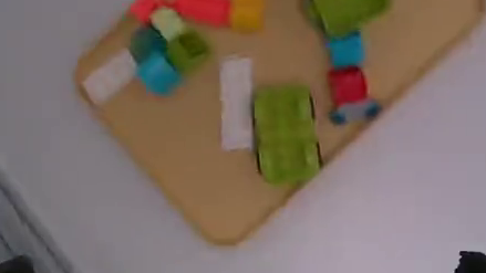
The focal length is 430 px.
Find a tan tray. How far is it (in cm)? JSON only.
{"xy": [215, 224], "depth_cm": 45.3}
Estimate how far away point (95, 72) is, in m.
0.474
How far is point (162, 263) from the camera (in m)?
0.460
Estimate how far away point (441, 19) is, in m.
0.435
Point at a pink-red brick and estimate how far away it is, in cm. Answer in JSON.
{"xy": [202, 4], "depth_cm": 45.6}
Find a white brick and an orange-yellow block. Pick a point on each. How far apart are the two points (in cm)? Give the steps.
White brick: at (237, 104), depth ≈ 45.2 cm
Orange-yellow block: at (248, 2), depth ≈ 44.2 cm
Offset across the image ≈ 10.4 cm
Depth offset = 45.2 - 44.2 = 1.0 cm
Total distance = √(offset across the image² + depth offset²) = √(10.4² + 1.0²) = 10.4 cm
